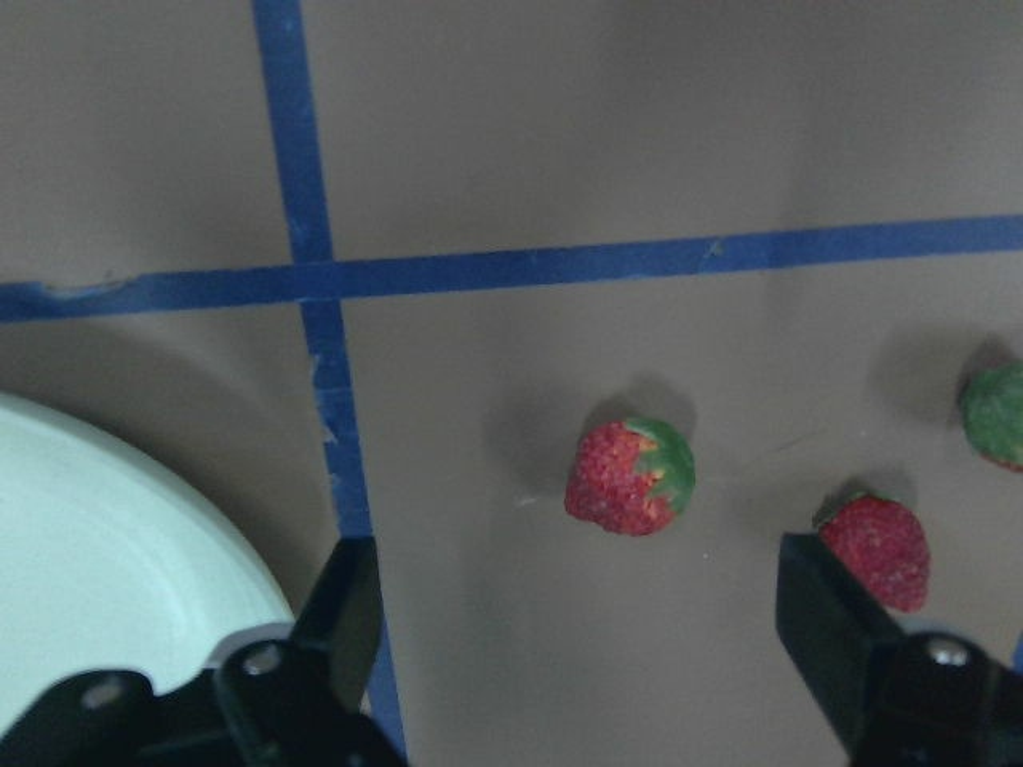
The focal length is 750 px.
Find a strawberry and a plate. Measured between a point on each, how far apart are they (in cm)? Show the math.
Strawberry: pixel (633, 472), depth ≈ 18.9 cm
Plate: pixel (125, 574), depth ≈ 20.6 cm
Gap in the image plane ≈ 14.1 cm
Depth gap = 20.6 - 18.9 = 1.7 cm
Straight-line distance = sqrt(gap in the image plane^2 + depth gap^2) = sqrt(14.1^2 + 1.7^2) = 14.2 cm
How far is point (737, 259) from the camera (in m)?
0.190
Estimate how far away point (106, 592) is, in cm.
20.8
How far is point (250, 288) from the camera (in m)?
0.179
